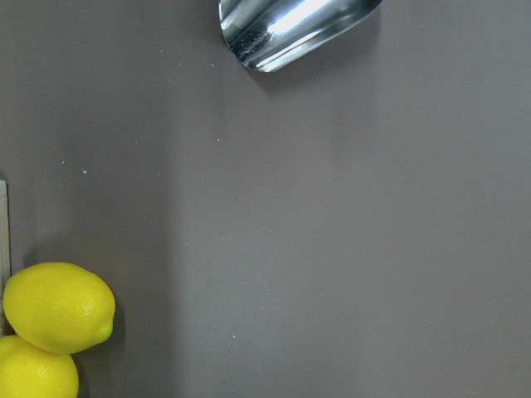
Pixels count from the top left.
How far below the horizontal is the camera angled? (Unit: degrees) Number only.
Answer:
83
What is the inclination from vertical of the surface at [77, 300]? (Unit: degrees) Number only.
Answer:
50
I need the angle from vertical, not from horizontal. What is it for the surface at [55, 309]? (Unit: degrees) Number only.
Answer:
75
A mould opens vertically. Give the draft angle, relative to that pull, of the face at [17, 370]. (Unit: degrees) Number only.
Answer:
51
